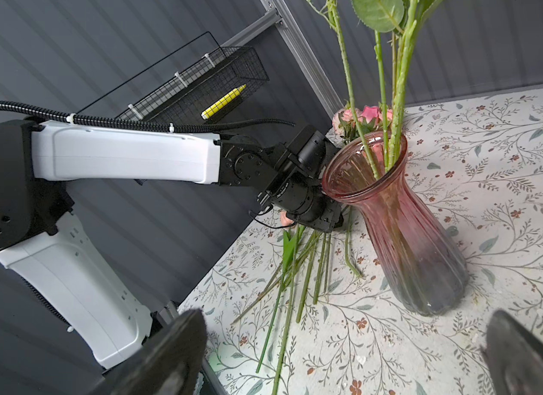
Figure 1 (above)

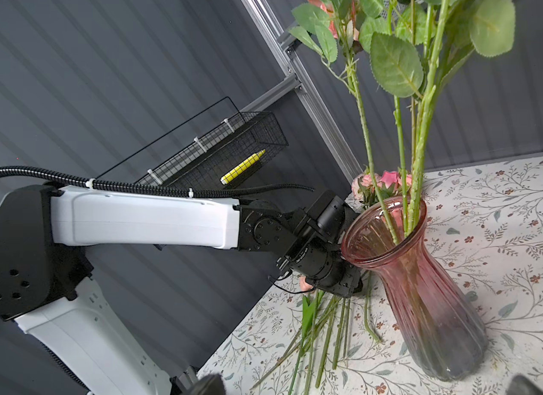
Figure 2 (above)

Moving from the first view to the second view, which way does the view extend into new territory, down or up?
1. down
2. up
2
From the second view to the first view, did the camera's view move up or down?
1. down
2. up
1
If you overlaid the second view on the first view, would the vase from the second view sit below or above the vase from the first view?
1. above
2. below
2
